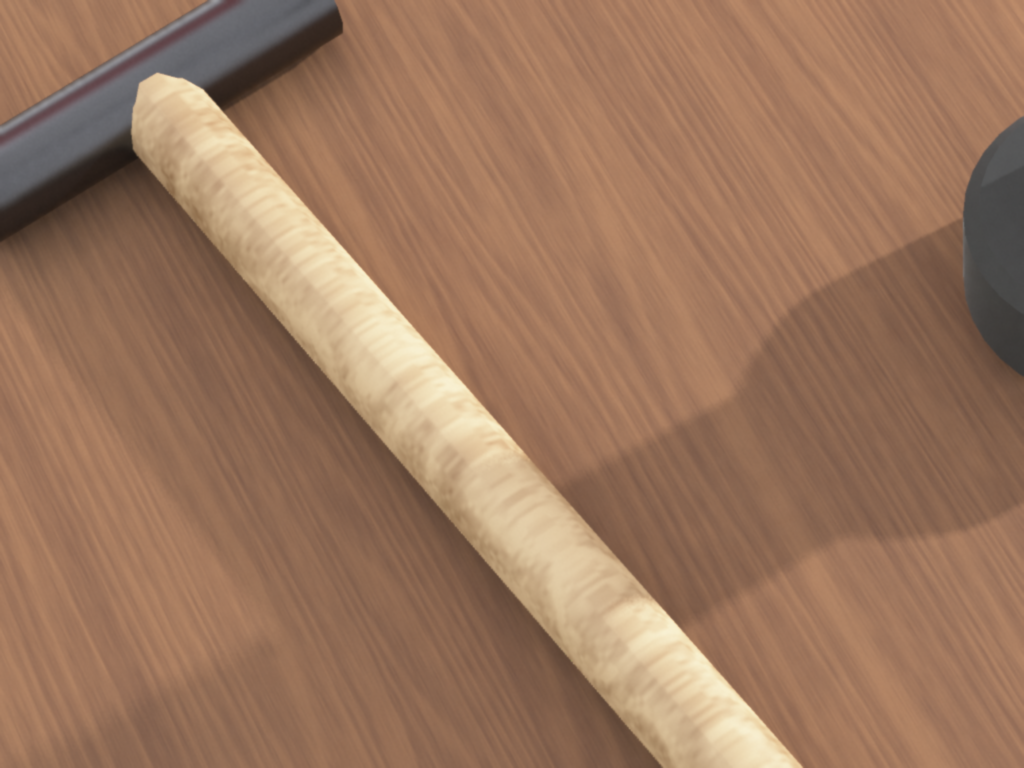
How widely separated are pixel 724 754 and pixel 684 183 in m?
0.19

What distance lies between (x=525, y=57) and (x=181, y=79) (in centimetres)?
9.4

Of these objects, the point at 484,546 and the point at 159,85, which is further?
the point at 159,85

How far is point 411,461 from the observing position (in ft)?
3.10

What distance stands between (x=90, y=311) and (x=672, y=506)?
0.17m

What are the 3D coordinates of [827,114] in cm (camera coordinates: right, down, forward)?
(8.4, -7.2, 101.4)

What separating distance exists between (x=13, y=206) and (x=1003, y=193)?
0.26m

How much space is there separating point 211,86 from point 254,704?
180 mm

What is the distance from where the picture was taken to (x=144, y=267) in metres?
1.01

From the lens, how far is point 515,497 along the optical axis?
0.93 meters

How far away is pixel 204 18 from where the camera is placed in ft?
3.35

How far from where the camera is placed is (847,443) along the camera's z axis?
95.6 cm

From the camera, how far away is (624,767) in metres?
0.91

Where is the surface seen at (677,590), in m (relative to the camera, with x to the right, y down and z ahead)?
(0.041, 0.051, 0.937)

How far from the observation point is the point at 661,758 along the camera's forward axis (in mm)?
894

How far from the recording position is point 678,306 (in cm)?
98.4

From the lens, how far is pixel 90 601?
952 mm

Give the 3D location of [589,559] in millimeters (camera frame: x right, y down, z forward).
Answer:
(19, 42, 915)
